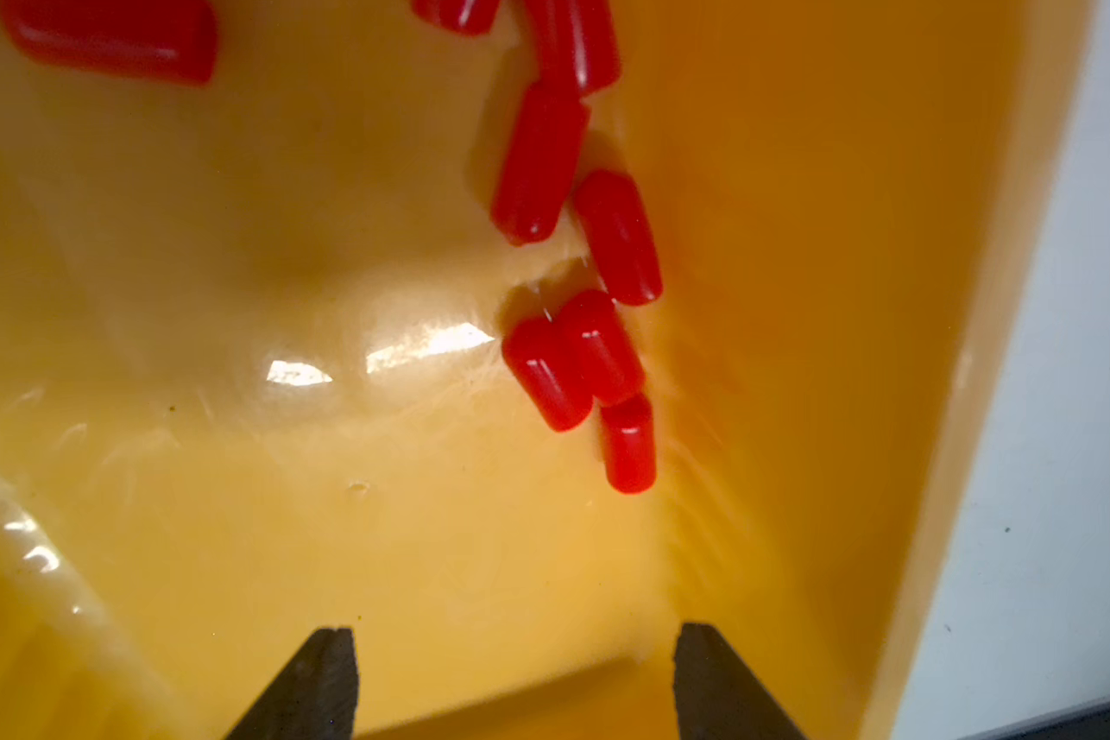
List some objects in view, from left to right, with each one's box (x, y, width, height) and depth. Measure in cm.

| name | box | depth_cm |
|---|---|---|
| red plastic cylinder | [490, 84, 100, 161] | 10.1 |
| red plastic cylinder | [502, 317, 91, 115] | 11.7 |
| red plastic cylinder | [553, 290, 93, 117] | 12.0 |
| red plastic cylinder | [572, 171, 91, 136] | 10.6 |
| red plastic cylinder | [600, 395, 57, 99] | 13.1 |

